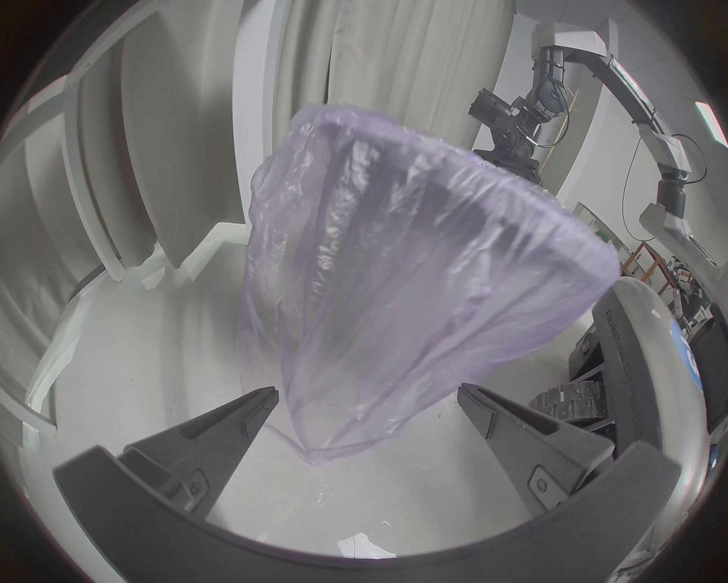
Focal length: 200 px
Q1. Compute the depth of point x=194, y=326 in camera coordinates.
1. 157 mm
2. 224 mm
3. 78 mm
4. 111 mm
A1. 2. 224 mm

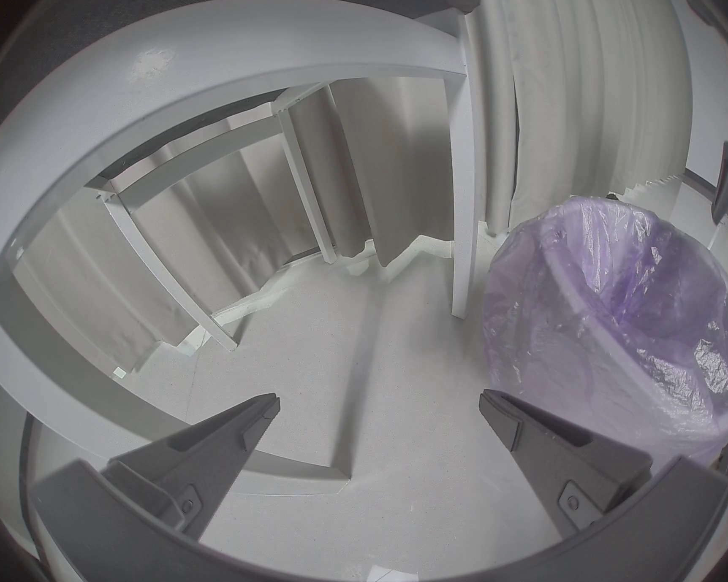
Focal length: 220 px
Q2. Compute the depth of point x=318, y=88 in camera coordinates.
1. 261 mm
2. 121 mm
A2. 1. 261 mm

